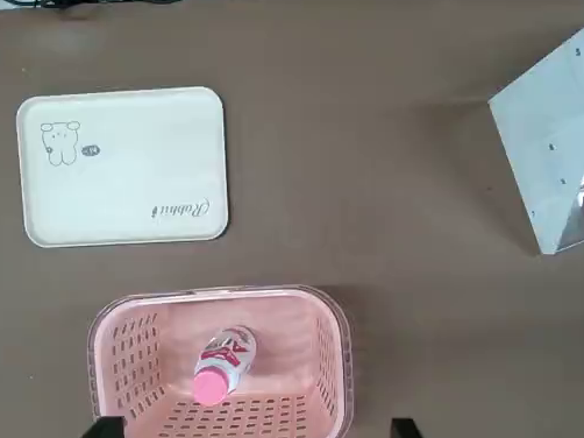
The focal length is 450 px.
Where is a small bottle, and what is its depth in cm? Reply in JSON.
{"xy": [227, 358], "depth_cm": 52.0}
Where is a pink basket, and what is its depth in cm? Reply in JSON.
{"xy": [289, 410], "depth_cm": 62.2}
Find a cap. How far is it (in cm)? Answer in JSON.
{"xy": [211, 382], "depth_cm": 47.7}
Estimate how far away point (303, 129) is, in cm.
66.0
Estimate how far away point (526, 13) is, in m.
0.64
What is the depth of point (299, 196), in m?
0.67
